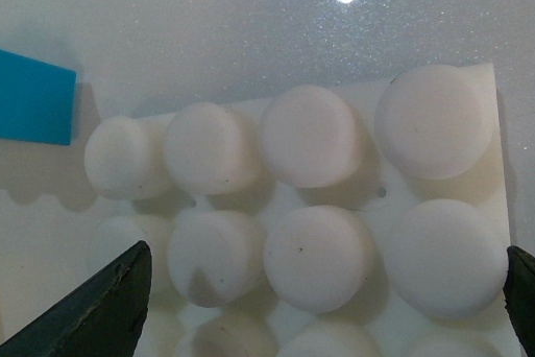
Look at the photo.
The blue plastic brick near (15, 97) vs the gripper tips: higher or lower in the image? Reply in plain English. The blue plastic brick near (15, 97) is higher in the image.
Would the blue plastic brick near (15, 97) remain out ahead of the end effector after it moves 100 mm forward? No.
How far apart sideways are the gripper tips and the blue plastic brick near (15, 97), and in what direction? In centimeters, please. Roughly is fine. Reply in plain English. I need to move sideways to line up with the blue plastic brick near (15, 97), and the move is 11 cm to the left.
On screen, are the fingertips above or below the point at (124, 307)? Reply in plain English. The fingertips appear above the point at (124, 307) in the picture.
